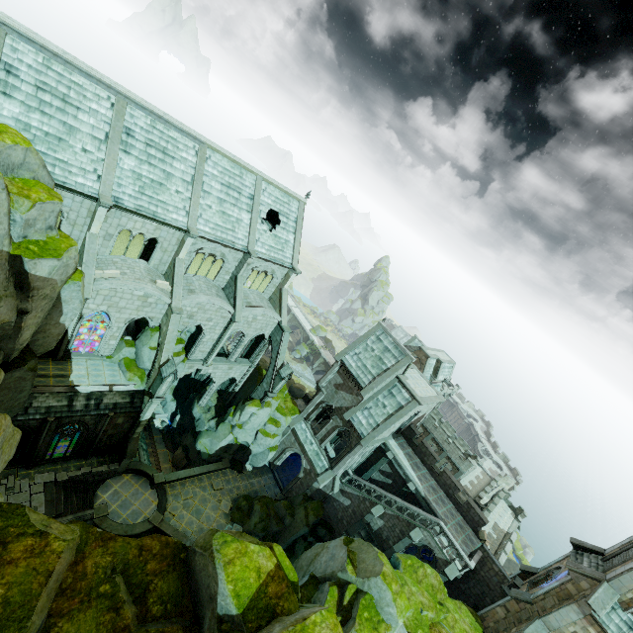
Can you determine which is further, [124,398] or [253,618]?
[124,398]

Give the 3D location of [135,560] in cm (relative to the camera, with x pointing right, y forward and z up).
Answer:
(-670, 1169, -900)

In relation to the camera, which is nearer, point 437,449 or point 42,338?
point 42,338

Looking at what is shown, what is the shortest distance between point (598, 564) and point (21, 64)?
1903 inches

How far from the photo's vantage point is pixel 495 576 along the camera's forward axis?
1005 inches

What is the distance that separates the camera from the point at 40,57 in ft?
60.2

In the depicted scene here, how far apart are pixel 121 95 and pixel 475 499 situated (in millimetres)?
63470

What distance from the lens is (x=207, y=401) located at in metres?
36.4

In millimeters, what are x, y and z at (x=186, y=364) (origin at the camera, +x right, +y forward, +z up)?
(-12546, 30531, -4627)

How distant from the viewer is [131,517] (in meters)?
26.1

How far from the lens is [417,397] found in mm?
30656

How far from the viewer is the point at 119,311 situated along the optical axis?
23.2m

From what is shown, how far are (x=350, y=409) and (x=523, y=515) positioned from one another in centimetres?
3439

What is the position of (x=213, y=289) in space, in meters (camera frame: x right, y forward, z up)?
(-9.40, 28.80, 2.47)

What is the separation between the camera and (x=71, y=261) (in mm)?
14500

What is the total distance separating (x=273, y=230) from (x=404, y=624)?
31834 mm

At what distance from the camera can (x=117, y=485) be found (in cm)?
2725

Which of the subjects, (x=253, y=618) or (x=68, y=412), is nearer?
(x=253, y=618)

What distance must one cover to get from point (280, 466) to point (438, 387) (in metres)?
21.5

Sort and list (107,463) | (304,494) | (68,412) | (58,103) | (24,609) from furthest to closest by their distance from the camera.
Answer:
(304,494)
(107,463)
(68,412)
(58,103)
(24,609)

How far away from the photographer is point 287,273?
3409cm

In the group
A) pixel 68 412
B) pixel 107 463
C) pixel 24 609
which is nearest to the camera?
pixel 24 609

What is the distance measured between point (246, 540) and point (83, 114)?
84.8ft
